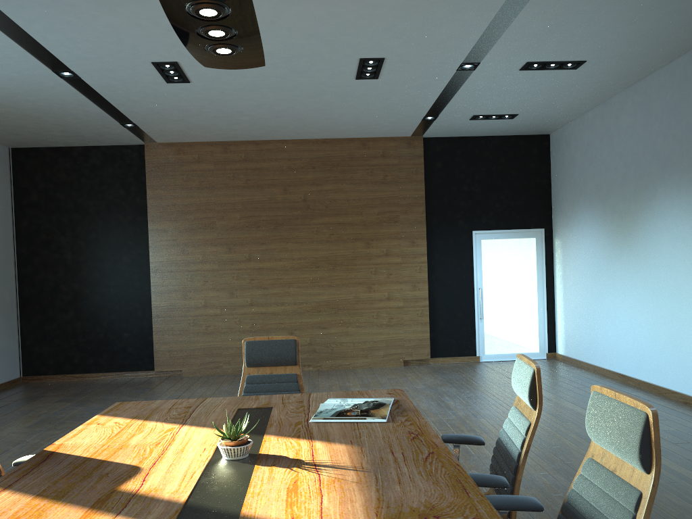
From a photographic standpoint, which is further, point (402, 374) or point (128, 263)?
point (128, 263)

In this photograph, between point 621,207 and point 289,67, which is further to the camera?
point 621,207

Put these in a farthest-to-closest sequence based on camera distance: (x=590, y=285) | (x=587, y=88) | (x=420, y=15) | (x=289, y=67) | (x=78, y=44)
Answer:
(x=590, y=285), (x=587, y=88), (x=289, y=67), (x=78, y=44), (x=420, y=15)

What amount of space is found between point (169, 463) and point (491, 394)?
5.52m

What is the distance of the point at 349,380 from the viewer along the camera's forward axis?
8.61m

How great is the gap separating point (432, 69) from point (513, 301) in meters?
4.69

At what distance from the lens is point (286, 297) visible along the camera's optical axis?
9.60m

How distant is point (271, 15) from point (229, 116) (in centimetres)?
321

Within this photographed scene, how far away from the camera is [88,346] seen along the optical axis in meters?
9.54

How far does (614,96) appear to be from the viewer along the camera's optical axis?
7755 mm

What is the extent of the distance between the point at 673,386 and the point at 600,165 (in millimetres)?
3154

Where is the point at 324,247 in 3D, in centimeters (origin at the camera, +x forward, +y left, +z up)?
(961, 34, 63)

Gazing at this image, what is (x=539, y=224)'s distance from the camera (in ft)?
32.5

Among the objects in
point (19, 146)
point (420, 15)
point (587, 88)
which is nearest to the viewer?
point (420, 15)

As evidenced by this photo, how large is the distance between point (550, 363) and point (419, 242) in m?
2.81

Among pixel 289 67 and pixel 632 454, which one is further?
pixel 289 67

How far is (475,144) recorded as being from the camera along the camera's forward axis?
9816 mm

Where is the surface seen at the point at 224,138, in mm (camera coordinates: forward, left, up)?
(9299, 1884, 2314)

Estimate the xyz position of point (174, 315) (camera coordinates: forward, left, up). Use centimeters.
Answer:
(951, 272, -45)

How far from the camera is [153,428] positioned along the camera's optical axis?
3.03 meters

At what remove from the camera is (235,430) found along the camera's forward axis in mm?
2480

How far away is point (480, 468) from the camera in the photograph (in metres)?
4.62

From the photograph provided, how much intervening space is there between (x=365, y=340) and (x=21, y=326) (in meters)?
5.47
